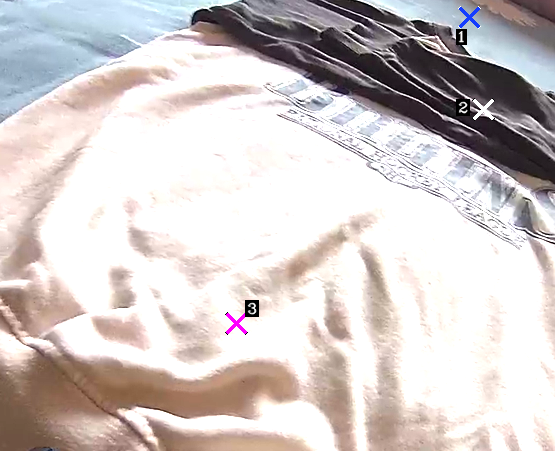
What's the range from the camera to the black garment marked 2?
roughly 40.8 centimeters
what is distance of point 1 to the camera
roughly 65.6 centimeters
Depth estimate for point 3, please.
roughly 21.1 centimeters
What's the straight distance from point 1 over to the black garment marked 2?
roughly 33.0 centimeters
